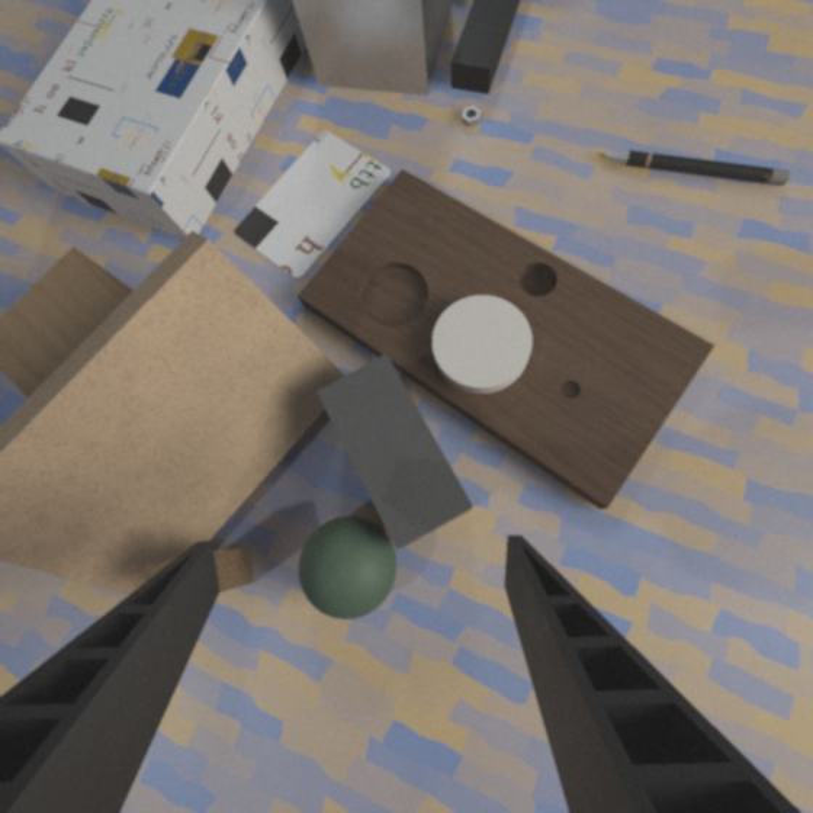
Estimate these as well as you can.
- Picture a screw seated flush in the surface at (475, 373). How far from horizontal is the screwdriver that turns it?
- 90 deg
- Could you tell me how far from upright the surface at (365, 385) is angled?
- 90 deg
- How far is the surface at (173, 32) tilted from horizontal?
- 0 deg
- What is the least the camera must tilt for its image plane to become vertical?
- 75 deg
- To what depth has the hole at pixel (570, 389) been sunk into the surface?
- 3 mm
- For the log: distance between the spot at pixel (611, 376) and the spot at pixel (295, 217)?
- 197 mm
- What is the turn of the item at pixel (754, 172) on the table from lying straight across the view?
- 14 deg
